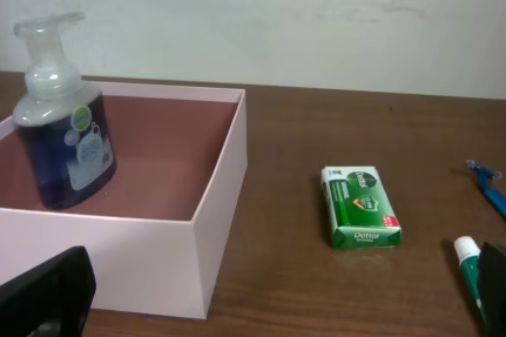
I want a half-size crop that excludes the blue soap bottle located at (59, 112). Which half do I discard, left or right? Left.
Would it be wrong to say the green soap pack located at (364, 222) is in the left half of the picture? Yes.
Put a dot at the midpoint of the blue soap bottle located at (59, 112) and the green soap pack located at (364, 222): is the blue soap bottle located at (59, 112) to the dot's right or left? Left.
